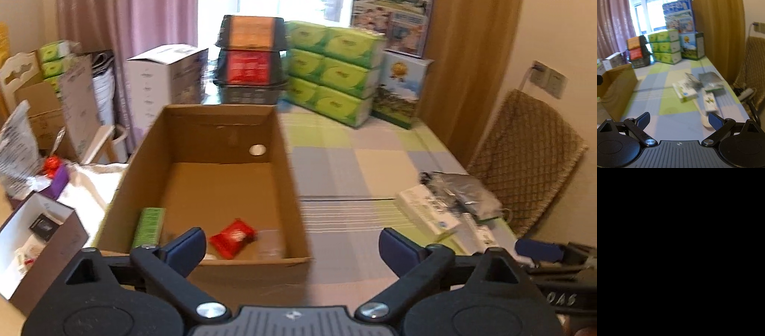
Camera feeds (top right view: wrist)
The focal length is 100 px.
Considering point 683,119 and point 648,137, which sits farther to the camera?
point 683,119

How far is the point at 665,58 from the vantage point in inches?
28.27

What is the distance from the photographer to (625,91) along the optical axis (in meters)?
0.421

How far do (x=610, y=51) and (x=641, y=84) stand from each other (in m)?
1.636

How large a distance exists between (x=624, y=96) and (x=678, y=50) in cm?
48.5

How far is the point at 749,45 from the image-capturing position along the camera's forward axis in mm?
661

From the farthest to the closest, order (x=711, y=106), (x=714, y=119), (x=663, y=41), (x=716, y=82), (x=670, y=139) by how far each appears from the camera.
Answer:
1. (x=663, y=41)
2. (x=716, y=82)
3. (x=711, y=106)
4. (x=670, y=139)
5. (x=714, y=119)

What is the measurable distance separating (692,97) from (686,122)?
117 millimetres

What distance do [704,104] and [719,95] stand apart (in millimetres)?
86

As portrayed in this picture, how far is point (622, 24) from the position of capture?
50.05 inches

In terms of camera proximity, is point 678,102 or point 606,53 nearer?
point 678,102

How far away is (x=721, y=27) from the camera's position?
0.720 m

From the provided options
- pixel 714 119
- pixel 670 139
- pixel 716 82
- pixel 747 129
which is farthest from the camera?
pixel 716 82

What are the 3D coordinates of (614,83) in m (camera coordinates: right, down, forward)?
(-0.266, -0.005, 0.331)

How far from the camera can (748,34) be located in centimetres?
68.5

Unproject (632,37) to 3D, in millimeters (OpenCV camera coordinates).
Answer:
(-834, -826, 1423)

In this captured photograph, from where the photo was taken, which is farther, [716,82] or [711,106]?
[716,82]

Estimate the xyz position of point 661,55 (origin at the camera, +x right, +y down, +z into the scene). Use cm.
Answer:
(-15.1, -22.1, 74.3)

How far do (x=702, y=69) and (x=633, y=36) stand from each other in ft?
4.796

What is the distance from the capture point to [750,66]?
0.704 m

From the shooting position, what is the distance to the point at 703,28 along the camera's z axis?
73.1 centimetres

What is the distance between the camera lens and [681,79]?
528 millimetres

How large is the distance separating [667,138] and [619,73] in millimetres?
500
